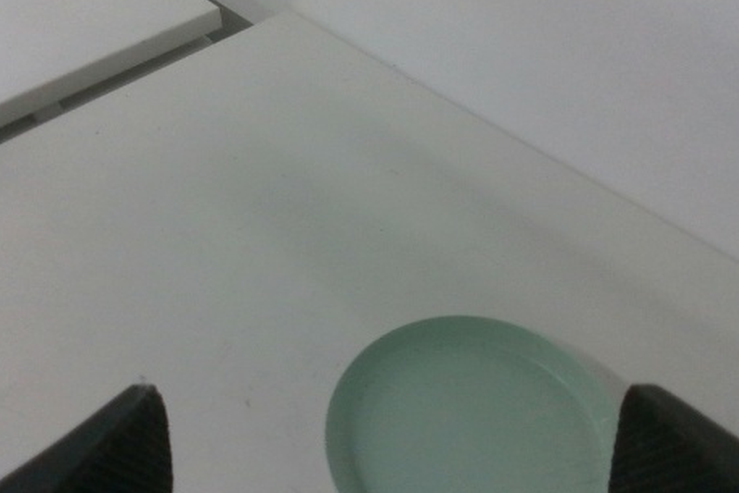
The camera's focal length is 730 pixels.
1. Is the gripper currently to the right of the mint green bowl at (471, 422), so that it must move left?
nope
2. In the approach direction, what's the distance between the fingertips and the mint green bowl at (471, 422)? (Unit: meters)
Around 0.320 meters to go.
